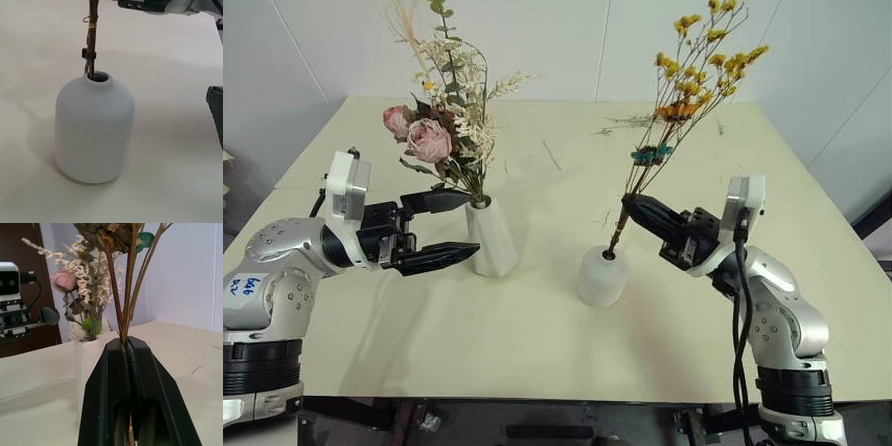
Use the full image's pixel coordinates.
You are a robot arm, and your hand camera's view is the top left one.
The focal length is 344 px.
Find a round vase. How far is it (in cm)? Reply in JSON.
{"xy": [94, 126], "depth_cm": 28.6}
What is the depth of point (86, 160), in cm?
29.6
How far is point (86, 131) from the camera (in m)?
0.287
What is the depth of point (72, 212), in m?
0.298
